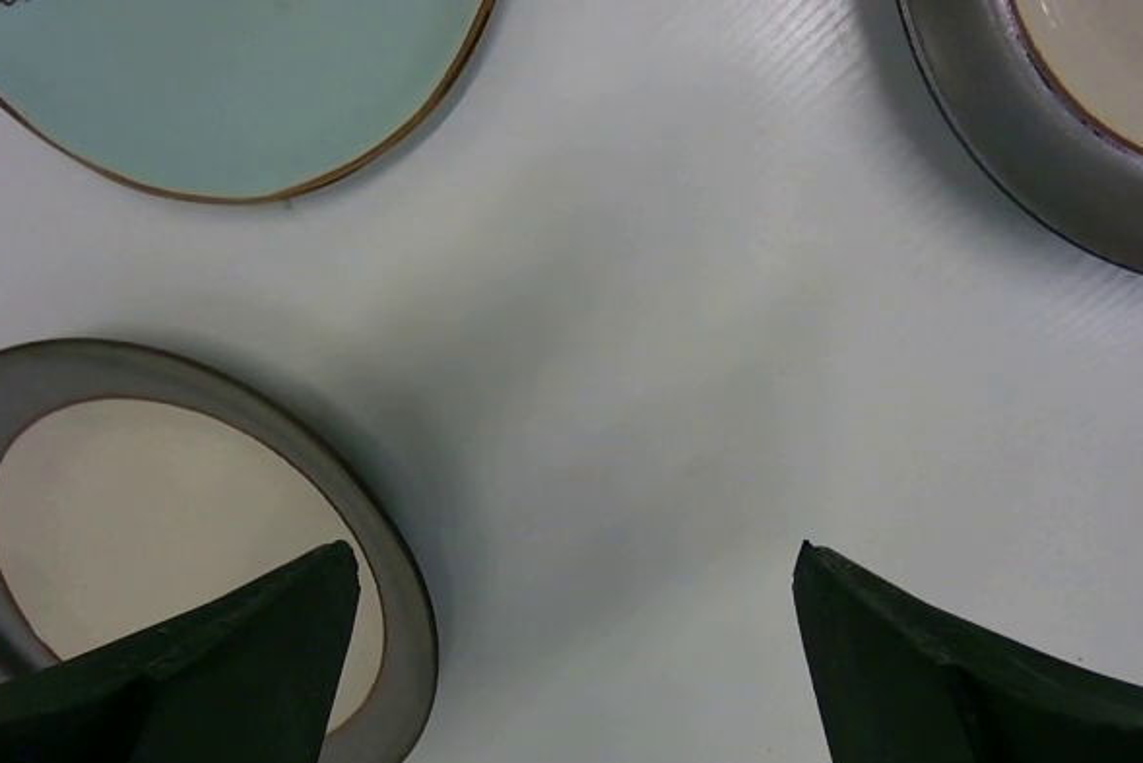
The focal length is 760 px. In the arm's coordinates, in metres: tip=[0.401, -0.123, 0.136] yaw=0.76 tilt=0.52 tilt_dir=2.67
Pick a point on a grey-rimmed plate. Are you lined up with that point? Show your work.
Grey-rimmed plate: at (32, 379)
Where the gripper would land: (650, 389)
Error right in the picture ≈ -0.219 m
Error up in the picture ≈ 0.002 m
Picture right, in the arm's axes = (cos(yaw), sin(yaw)) = (cos(0.76), sin(0.76)) = (0.725, 0.689)
Picture up, in the arm's axes = (-sin(yaw), cos(yaw)) = (-0.689, 0.725)
Move = error right · picture right + error up · picture up = -0.219 · (0.725, 0.689) + 0.002 · (-0.689, 0.725) = (-0.160, -0.149) m
Goal = tip + move = (0.401, -0.123) + (-0.160, -0.149) = (0.241, -0.272) m
Length of the move = √((-0.160)² + (-0.149)²) = 0.219 m
Lined up (within 0.02 m)? 0.219 ≥ 0.02, so no
